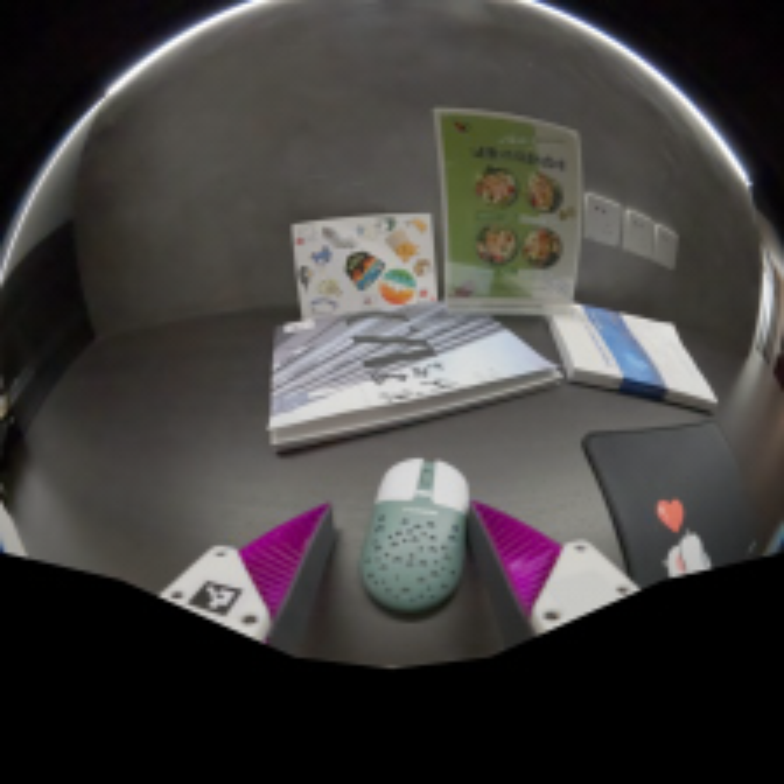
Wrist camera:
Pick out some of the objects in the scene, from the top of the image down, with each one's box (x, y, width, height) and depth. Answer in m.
green menu sign: [434, 108, 147, 204], 0.315 m
white wall socket: [584, 192, 39, 53], 0.378 m
white blue book: [550, 304, 168, 106], 0.334 m

